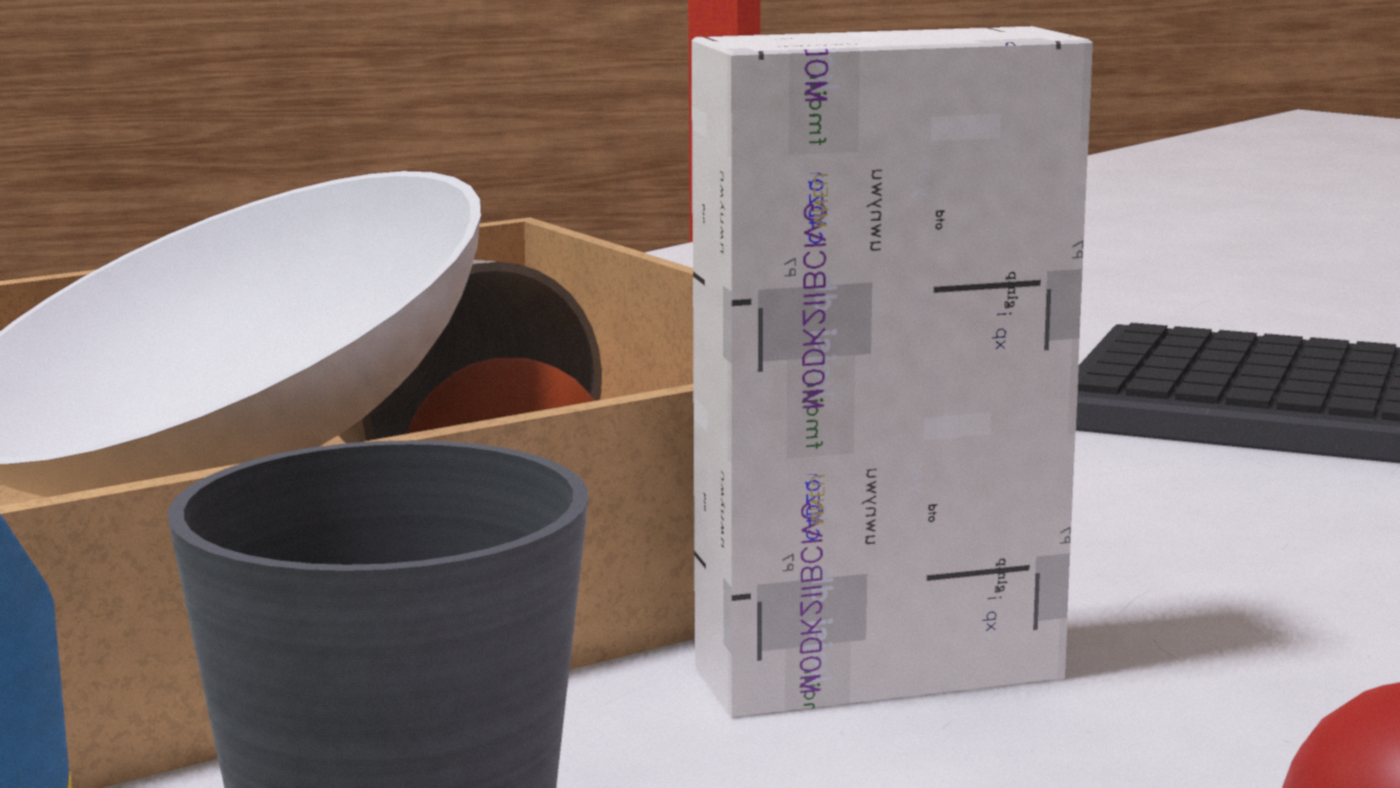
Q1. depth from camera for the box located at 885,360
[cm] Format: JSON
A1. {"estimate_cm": 55.2}

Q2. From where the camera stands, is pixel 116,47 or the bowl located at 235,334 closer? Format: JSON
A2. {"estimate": "bowl located at 235,334"}

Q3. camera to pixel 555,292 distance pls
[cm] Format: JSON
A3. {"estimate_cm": 71.0}

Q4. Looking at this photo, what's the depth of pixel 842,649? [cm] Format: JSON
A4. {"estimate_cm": 57.0}

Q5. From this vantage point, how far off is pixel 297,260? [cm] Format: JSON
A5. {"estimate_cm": 70.8}

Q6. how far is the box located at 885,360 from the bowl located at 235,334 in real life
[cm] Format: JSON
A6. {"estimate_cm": 25.1}

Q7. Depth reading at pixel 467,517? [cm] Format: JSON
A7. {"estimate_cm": 46.1}

